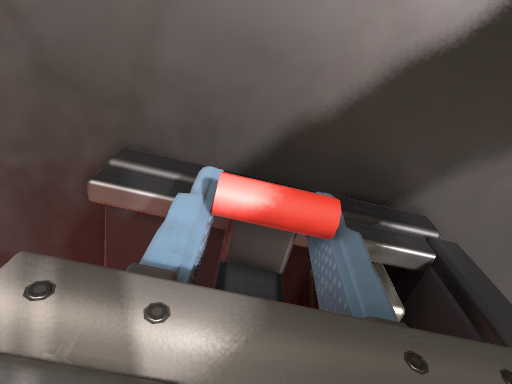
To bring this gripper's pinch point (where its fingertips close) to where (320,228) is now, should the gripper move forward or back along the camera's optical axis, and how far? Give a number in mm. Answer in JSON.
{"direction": "back", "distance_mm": 43}

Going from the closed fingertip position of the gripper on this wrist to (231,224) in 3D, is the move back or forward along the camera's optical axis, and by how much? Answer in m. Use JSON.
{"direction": "back", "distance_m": 0.021}

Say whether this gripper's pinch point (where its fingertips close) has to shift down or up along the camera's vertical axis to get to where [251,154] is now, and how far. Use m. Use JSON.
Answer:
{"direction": "up", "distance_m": 0.028}

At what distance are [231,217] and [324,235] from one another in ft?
0.11

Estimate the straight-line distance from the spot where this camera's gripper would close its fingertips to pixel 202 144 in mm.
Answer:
74

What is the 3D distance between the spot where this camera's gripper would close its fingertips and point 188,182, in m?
0.06

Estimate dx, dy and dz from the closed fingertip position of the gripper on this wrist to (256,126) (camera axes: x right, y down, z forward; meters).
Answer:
(-0.004, -0.044, 0.045)

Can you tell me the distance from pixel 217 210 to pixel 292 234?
4.0cm

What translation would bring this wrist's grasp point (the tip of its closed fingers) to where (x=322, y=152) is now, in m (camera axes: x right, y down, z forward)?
(0.039, -0.029, 0.052)

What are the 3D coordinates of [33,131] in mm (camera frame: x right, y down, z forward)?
(-146, -40, 204)

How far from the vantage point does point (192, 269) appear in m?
0.09

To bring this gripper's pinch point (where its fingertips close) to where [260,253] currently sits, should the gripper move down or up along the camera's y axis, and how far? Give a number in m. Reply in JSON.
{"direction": "down", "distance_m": 0.024}

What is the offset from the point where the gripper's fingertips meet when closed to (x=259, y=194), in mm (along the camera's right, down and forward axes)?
(-3, -2, -46)

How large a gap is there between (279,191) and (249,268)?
0.05 meters

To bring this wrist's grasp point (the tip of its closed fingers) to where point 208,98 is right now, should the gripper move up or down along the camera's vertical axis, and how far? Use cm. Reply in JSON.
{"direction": "up", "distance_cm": 6.0}

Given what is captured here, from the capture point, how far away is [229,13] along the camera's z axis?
0.17 m

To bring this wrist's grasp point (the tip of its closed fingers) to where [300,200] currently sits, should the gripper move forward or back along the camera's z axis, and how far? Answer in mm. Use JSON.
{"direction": "back", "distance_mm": 44}

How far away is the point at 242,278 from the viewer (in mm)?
134

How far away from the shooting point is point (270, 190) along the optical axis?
0.11 meters

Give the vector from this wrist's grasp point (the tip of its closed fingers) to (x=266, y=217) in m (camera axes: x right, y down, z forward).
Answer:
(-0.001, 0.006, -0.044)
